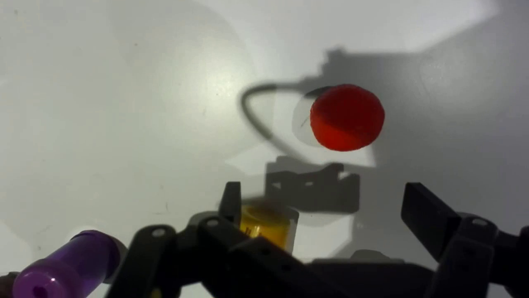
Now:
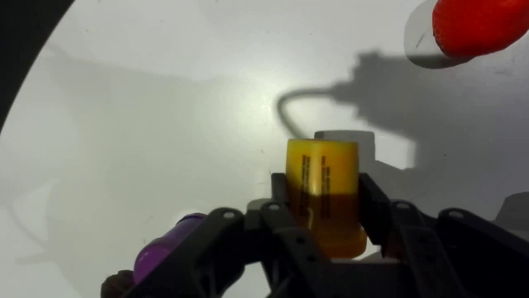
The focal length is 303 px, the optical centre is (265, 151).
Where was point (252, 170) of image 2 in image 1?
[149, 201]
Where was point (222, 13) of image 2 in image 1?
[137, 56]
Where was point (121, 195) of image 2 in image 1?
[18, 203]
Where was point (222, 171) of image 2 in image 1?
[121, 198]
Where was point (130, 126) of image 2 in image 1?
[34, 140]
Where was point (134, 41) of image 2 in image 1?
[47, 60]
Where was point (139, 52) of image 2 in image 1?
[51, 72]
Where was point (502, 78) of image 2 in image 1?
[359, 166]
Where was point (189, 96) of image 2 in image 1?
[97, 124]
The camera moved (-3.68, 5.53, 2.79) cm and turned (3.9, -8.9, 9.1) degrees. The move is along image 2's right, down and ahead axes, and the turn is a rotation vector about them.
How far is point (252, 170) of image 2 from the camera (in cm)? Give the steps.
Match in image 1: (149, 201)
Lens distortion: small
With the camera's turn undone = (149, 201) rotated by (-3.9, 8.9, -9.1) degrees = (209, 233)
Shift in y = 233 − 170 = 63 px
Pixels from centre = 233 − 151 = 82 px
Depth = (focal length × move down − pixels from centre × move ahead) / shift = (303 × 5.53 − 82 × 2.79) / 63 = (1675.59 − 228.78) / 63 = 1446.81 / 63 = 23.0 cm
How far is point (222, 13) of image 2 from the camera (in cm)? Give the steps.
Match in image 1: (137, 56)
Lens distortion: small
With the camera's turn undone = (137, 56) rotated by (-3.9, 8.9, -9.1) degrees = (180, 99)
Shift in y = 99 − 13 = 86 px
Pixels from centre = 99 − 151 = -52 px
Depth = (focal length × move down − pixels from centre × move ahead) / shift = (303 × 5.53 − (-52) × 2.79) / 86 = (1675.59 − (-145.08)) / 86 = 1820.67 / 86 = 21.2 cm
